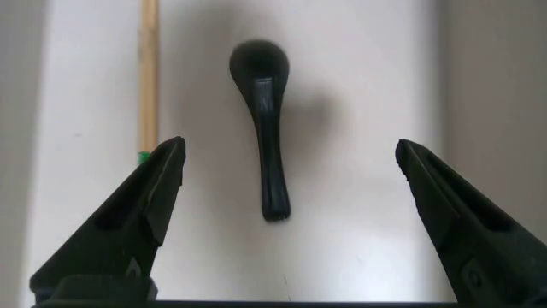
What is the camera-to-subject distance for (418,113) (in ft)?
0.726

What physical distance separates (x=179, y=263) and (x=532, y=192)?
0.747ft

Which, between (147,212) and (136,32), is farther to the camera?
(136,32)

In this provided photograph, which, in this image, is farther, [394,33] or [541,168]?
[394,33]

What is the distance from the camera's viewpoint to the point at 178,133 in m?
0.215

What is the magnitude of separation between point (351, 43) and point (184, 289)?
0.233 metres

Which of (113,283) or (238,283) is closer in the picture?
(113,283)

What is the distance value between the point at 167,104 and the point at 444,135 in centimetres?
21.8

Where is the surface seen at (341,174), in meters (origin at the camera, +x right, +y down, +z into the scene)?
(0.054, 0.017, 0.217)

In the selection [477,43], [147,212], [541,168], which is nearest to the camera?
[147,212]

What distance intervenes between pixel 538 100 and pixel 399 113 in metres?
0.085

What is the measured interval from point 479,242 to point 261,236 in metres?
0.158

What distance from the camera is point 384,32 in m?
0.226

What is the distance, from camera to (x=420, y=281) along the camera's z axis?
0.212 meters

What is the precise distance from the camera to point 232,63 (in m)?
0.206

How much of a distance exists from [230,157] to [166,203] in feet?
0.385

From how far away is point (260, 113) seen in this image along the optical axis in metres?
0.200

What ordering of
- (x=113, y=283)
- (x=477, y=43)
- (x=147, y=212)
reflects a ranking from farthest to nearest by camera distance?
1. (x=477, y=43)
2. (x=147, y=212)
3. (x=113, y=283)

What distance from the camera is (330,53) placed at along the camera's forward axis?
223 millimetres

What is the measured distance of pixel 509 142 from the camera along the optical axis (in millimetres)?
162

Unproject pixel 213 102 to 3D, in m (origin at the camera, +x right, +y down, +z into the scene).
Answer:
(-0.046, -0.040, 0.218)

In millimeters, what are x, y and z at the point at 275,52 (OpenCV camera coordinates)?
(3, -74, 204)

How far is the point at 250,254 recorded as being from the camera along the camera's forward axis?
0.696 ft
